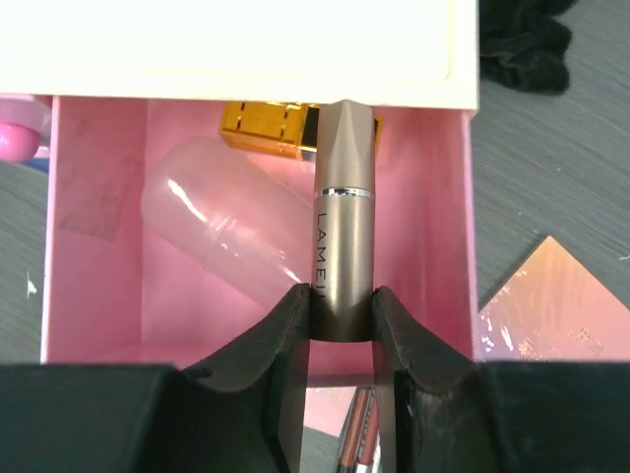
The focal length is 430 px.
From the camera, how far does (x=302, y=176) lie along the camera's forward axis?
0.212m

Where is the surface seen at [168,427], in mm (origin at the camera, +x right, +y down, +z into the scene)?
(-14, 18, 40)

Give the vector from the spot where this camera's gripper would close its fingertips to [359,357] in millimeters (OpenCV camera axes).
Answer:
(12, 35, 45)

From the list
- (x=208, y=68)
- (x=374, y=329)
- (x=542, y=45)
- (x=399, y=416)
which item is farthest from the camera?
(x=542, y=45)

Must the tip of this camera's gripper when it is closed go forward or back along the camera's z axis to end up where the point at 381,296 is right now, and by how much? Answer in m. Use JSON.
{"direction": "back", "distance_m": 0.022}

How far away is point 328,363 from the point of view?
0.188 metres

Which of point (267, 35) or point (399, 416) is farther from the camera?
point (267, 35)

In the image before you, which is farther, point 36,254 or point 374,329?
point 36,254

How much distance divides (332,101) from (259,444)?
11.5 centimetres

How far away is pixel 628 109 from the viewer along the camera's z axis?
38.7 cm

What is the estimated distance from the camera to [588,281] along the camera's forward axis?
36.1 centimetres

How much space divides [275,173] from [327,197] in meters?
0.076

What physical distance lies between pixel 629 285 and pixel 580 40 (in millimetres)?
240

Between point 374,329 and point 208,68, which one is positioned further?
point 208,68

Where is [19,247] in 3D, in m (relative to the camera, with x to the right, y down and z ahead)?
(-0.258, 0.010, 0.392)

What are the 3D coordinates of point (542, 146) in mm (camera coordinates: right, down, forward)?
(216, -85, 386)

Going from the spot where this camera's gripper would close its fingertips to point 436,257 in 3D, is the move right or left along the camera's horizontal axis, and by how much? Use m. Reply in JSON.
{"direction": "right", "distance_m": 0.046}

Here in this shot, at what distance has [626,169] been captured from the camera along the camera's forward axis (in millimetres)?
381

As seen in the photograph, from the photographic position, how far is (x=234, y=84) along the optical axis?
0.151 metres

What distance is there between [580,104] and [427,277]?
0.312 meters

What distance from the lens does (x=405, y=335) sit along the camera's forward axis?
0.094 metres

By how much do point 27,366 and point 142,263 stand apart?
192 mm

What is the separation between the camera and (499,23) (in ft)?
1.107

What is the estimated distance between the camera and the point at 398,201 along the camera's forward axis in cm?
21.6

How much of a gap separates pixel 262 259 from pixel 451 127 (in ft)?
0.305

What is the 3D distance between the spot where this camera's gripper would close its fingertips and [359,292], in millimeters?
15

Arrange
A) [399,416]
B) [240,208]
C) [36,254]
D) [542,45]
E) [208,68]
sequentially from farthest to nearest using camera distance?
[36,254] > [542,45] > [240,208] > [208,68] > [399,416]
